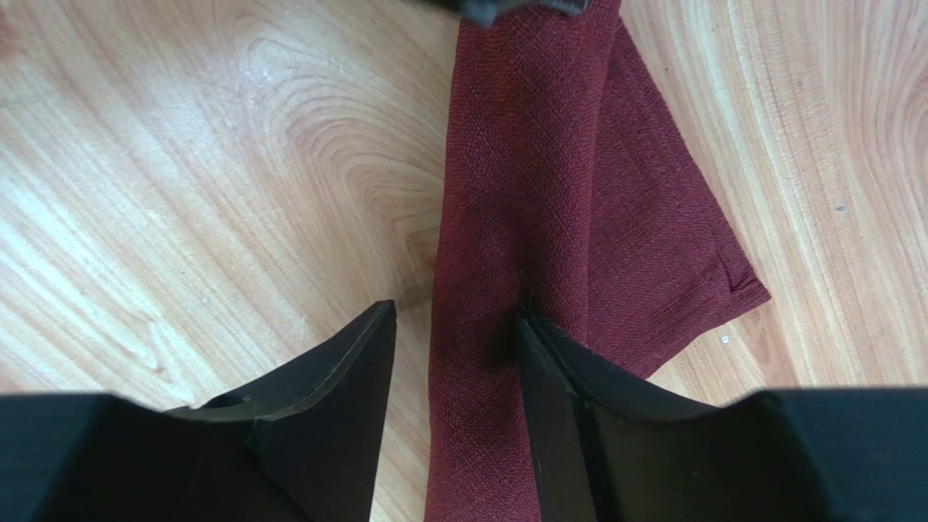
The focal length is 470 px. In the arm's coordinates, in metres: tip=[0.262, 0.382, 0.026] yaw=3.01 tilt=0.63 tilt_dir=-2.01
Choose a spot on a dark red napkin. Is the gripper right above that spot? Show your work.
Dark red napkin: pixel (588, 236)
Spot straight below the gripper: (456, 313)
Error right in the picture ~ 0.048 m
Error up in the picture ~ 0.020 m
Picture right, in the arm's axes = (cos(yaw), sin(yaw)) = (cos(3.01), sin(3.01)) = (-0.991, 0.131)
Picture up, in the arm's axes = (-sin(yaw), cos(yaw)) = (-0.131, -0.991)
Move = error right * picture right + error up * picture up = 0.048 * (-0.991, 0.131) + 0.020 * (-0.131, -0.991) = (-0.050, -0.014) m
Target = tip + move = (0.262, 0.382) + (-0.050, -0.014) = (0.212, 0.368) m
Distance to move = sqrt((-0.050)**2 + (-0.014)**2) = 0.052 m
Lined up (within 0.02 m)? 0.052 >= 0.02, so no
